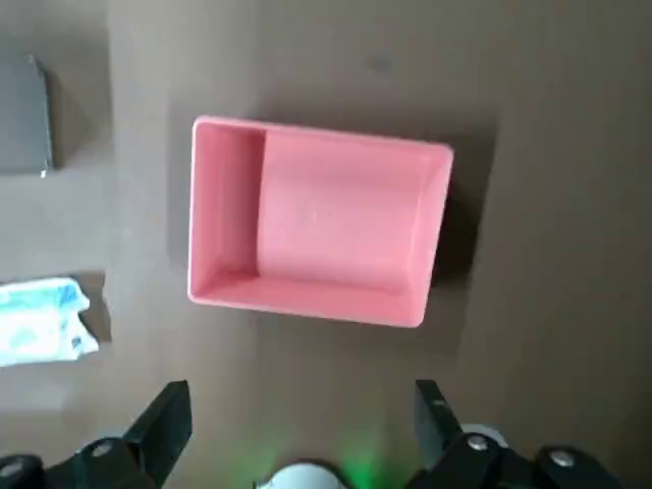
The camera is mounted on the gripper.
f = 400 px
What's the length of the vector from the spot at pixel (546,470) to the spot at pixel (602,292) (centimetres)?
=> About 65.8 cm.
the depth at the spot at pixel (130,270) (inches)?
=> About 25.1 in.
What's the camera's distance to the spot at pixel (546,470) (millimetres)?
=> About 89 mm.
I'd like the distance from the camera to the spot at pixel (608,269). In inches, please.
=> About 24.1 in.
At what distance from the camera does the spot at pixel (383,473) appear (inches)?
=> About 28.1 in.
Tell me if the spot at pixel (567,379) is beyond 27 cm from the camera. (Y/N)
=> Y.
